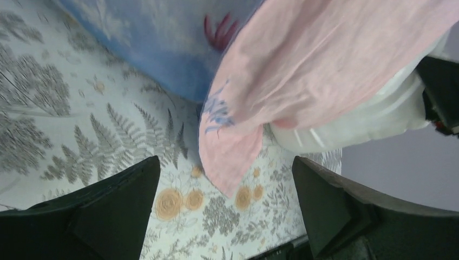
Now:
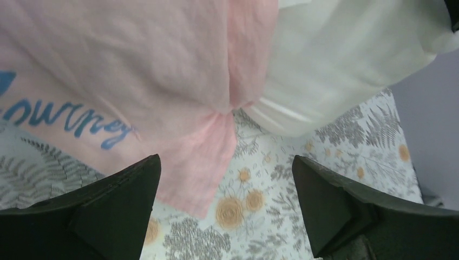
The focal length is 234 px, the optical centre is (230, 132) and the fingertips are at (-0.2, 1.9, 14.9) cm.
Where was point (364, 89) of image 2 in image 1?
[363, 137]
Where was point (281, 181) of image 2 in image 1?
[275, 182]
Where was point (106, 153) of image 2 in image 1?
[203, 136]
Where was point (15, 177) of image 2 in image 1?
[126, 136]
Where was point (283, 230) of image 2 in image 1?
[268, 218]
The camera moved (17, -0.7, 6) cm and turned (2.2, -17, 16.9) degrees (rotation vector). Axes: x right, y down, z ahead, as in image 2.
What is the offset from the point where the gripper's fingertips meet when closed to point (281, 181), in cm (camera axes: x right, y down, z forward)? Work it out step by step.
In image 1: (275, 182)
Lens distortion: small
Corrected for the turn = (275, 182) rotated by (-2.2, 17, -16.9) degrees = (370, 170)
Disparity in x = 370 − 281 = 89 px
Pixels from centre = 370 − 230 = 140 px
Depth = (focal length × move right − pixels from centre × move ahead) / disparity = (234 × 17 − 140 × 6) / 89 = (3978 − 840) / 89 = 3138 / 89 = 35.3 cm
Right of the camera = (x − centre x) × depth / focal length = (281 − 230) × 35.3 / 234 = 7.7 cm
Down from the camera = (y − centre y) × depth / focal length = (181 − 132) × 35.3 / 234 = 7.4 cm
From the fingertips = (right, down, depth) − fingertips = (7.7, 7.4, 35.3) − (-0.2, 1.9, 14.9) = (7.9, 5.5, 20.4) cm
Would closing now pinch that exact spot? no
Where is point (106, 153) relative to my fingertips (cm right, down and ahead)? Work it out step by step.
In image 1: (203, 136)
Lens distortion: small
Corrected for the turn = (203, 136) rotated by (-2.2, 17, -16.9) degrees = (276, 142)
Disparity in x = 276 − 106 = 170 px
Pixels from centre = 276 − 230 = 46 px
Depth = (focal length × move right − pixels from centre × move ahead) / disparity = (234 × 17 − 46 × 6) / 170 = (3978 − 276) / 170 = 3702 / 170 = 21.8 cm
Right of the camera ≈ -11.7 cm
Down from the camera ≈ 1.9 cm
From the fingertips = (right, down, depth) − fingertips = (-11.7, 1.9, 21.8) − (-0.2, 1.9, 14.9) = (-11.5, 0.0, 6.9) cm
Would closing now pinch that exact spot? no
